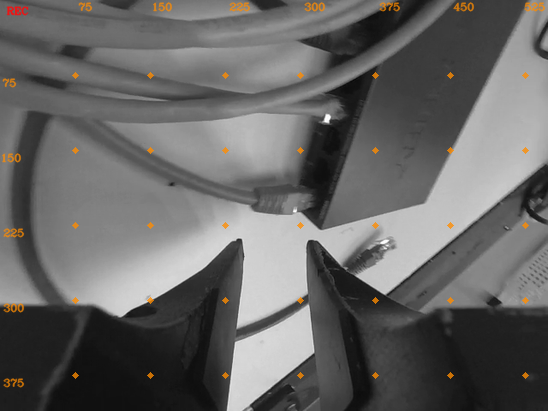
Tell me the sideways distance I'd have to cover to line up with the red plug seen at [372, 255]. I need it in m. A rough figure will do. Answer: Right by 0.08 m
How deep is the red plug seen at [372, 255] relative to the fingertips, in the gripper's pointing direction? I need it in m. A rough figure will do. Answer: 0.06 m
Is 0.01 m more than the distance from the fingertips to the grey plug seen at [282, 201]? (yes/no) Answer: No
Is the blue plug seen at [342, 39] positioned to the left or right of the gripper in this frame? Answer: Right
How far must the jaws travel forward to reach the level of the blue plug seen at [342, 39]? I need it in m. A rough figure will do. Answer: 0.05 m
